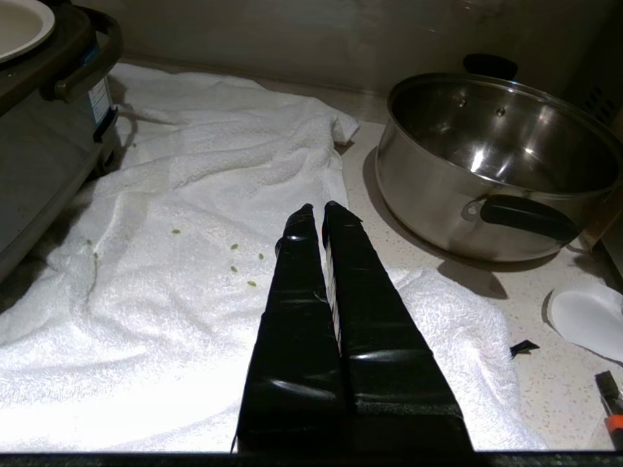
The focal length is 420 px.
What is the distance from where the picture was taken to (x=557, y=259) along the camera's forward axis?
49.3 centimetres

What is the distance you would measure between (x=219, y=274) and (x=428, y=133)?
1.106 ft

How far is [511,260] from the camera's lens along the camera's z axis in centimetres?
44.5

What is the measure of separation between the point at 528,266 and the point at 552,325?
8.0cm

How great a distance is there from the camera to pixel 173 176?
467 millimetres

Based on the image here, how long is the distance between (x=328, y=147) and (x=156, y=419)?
36.9cm

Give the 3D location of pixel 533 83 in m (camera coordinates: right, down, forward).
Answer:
(0.328, -0.223, 0.630)

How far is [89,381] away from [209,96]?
0.431 m

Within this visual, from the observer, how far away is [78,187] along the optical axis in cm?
40.0

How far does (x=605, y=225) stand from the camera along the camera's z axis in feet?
1.590

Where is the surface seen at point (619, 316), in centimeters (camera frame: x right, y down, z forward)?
(31.5, 8.5, 43.7)

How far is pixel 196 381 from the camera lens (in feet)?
1.011

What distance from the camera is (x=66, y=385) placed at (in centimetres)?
29.2

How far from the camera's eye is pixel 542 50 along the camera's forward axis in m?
0.598

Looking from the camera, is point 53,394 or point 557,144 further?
point 557,144

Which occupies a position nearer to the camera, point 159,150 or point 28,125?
point 28,125

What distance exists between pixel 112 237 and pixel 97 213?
0.038 m

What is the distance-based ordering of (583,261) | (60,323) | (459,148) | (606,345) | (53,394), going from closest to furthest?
(53,394) < (60,323) < (606,345) < (583,261) < (459,148)

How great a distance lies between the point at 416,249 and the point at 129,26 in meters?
0.550

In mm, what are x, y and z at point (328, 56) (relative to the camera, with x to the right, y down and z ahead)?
(24, -269, 632)

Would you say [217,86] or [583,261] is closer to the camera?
[583,261]

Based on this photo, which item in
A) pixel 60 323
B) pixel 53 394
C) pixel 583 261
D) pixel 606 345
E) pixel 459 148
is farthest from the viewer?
pixel 459 148

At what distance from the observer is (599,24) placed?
56.7cm
